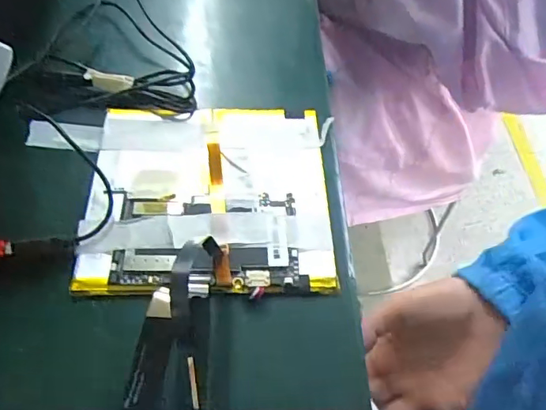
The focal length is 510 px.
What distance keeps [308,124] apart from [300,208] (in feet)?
0.211

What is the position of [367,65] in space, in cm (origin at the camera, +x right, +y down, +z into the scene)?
(10.8, -15.9, 58.8)

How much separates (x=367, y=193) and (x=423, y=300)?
0.460 m

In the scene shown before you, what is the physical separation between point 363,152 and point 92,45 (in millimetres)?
345

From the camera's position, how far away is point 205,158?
0.294 metres

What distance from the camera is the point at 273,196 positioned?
0.283 meters

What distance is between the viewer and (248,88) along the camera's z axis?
37.7 cm

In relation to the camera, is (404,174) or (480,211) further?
(480,211)

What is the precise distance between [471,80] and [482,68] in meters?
0.018

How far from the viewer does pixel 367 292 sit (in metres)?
1.076

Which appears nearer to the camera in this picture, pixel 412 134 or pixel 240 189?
pixel 240 189

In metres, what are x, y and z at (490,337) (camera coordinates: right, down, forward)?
(0.122, 0.075, 0.290)

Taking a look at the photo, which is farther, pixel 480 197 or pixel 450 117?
pixel 480 197

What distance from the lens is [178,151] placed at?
297mm

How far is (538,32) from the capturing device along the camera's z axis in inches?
17.73

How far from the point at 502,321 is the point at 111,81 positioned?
0.889 feet

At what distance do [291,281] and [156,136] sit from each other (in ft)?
0.405

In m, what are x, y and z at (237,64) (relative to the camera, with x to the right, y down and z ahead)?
(-0.025, -0.101, 0.369)

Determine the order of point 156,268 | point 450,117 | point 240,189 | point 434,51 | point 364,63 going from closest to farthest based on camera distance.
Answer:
1. point 156,268
2. point 240,189
3. point 434,51
4. point 364,63
5. point 450,117

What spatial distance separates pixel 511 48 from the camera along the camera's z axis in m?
0.450

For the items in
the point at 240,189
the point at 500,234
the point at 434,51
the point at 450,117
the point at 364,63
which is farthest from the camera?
the point at 500,234

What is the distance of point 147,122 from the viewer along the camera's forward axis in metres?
0.313

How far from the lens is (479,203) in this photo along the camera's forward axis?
123.9cm
